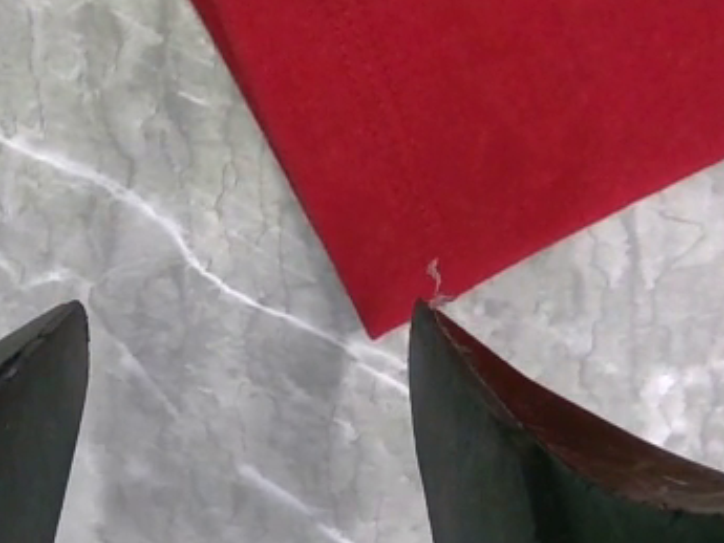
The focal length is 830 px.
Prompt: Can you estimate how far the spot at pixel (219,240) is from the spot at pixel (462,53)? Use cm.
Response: About 6.6 centimetres

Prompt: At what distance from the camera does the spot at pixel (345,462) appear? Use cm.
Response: About 21.6 centimetres

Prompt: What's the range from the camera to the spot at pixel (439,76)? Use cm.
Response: About 16.7 centimetres

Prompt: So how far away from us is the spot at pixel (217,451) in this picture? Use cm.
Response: About 20.9 centimetres

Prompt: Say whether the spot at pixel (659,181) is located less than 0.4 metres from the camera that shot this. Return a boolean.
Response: True

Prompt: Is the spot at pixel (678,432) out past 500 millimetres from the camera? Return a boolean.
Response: False

